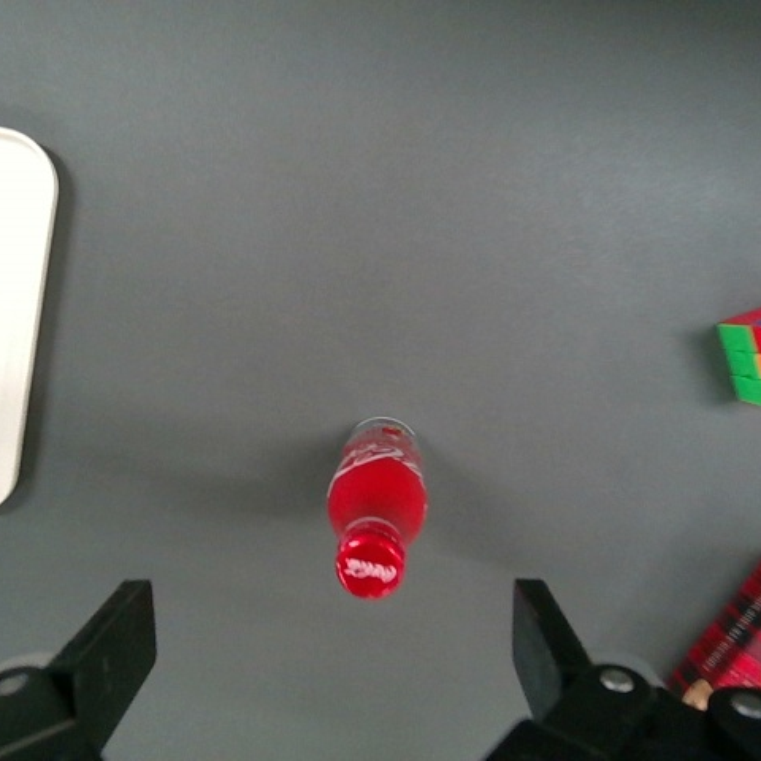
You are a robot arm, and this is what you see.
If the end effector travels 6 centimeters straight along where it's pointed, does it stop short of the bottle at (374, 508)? yep
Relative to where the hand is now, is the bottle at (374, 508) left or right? right
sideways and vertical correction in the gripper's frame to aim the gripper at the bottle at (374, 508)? right by 1.3 centimeters / down by 2.1 centimeters
